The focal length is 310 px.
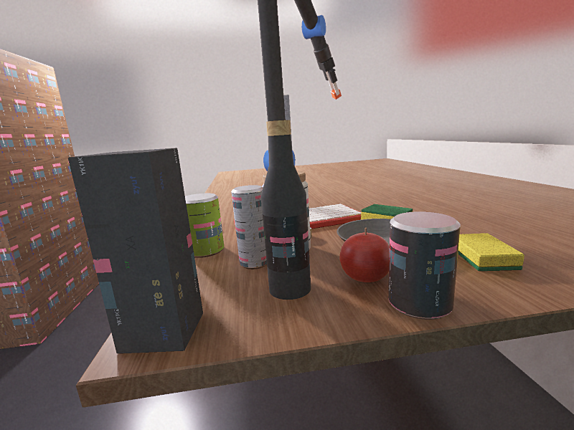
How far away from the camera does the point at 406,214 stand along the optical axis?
37.7cm

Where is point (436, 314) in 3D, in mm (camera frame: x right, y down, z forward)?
(168, 112, 346)

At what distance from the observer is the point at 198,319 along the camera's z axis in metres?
0.375

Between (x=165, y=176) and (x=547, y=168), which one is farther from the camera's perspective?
(x=547, y=168)

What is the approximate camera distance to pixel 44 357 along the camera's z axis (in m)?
1.398

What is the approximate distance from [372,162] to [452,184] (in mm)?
844

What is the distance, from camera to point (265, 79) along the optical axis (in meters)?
0.788

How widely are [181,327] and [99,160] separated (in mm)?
182

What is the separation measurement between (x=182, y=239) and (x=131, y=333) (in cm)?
11.0

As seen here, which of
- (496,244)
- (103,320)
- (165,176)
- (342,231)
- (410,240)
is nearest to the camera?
(165,176)

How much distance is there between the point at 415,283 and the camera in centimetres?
34.1

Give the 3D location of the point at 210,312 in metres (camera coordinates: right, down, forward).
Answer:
(-0.098, 0.125, 0.397)

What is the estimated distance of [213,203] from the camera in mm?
566

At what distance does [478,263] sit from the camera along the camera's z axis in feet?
1.483

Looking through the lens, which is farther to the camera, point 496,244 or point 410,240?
point 496,244

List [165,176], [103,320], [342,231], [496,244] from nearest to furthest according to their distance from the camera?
[165,176]
[496,244]
[342,231]
[103,320]

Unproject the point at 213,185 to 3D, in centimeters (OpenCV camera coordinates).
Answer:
(-34.1, -13.8, 142.7)

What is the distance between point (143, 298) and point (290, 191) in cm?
20.0

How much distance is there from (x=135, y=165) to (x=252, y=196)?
0.721 ft

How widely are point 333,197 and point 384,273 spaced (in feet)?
1.971

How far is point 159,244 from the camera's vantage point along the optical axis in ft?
0.968

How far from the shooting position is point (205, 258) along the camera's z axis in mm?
574

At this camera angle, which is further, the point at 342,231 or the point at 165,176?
the point at 342,231
